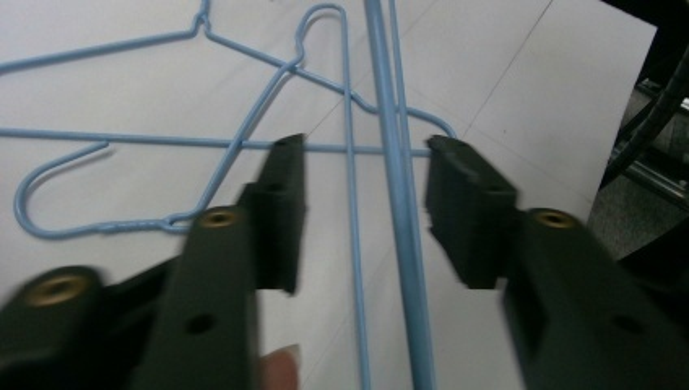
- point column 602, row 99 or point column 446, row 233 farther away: Point column 602, row 99
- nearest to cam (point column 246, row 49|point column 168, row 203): Point column 168, row 203
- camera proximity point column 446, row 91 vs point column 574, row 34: Point column 446, row 91
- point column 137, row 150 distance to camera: 22.8 centimetres
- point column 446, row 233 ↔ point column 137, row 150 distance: 21.1 centimetres
